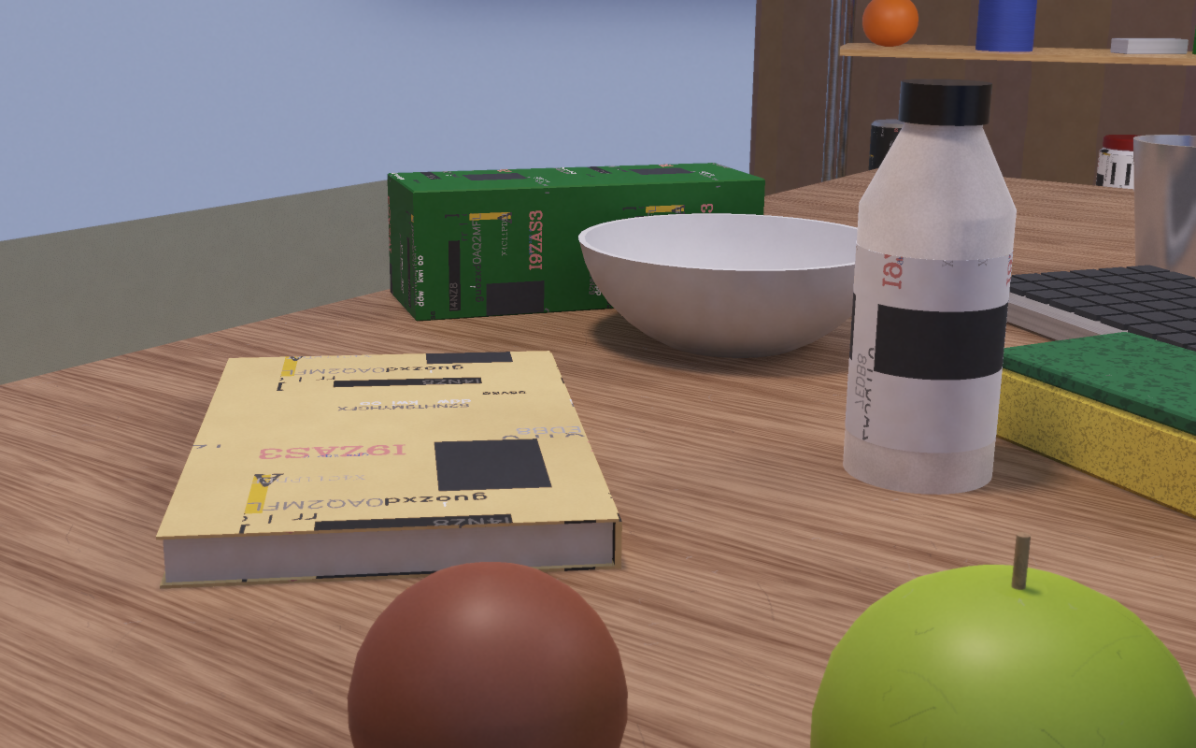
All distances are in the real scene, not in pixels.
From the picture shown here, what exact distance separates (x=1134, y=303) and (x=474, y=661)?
1.774 ft

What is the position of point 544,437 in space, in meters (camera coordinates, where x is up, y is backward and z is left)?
(-0.022, -0.501, 0.019)

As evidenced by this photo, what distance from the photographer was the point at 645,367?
0.65 meters

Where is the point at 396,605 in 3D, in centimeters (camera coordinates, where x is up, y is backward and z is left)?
(-4.6, -28.7, 4.0)

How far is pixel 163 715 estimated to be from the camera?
0.34 metres

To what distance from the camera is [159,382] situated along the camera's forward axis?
2.023 feet

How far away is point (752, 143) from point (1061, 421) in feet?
17.80

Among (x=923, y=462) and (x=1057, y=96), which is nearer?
(x=923, y=462)

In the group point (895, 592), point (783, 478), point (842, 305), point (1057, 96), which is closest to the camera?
point (895, 592)

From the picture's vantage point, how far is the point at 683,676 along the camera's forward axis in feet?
1.20

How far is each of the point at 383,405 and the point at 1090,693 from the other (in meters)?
0.34

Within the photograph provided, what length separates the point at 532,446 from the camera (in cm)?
49.1

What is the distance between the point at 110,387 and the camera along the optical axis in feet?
2.00

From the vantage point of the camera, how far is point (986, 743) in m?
0.24

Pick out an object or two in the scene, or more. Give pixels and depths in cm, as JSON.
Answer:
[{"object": "box", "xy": [532, 231], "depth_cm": 73.5}, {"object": "bowl", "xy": [725, 295], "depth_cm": 62.3}]

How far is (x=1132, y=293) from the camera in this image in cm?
73.6

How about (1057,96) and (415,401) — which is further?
(1057,96)
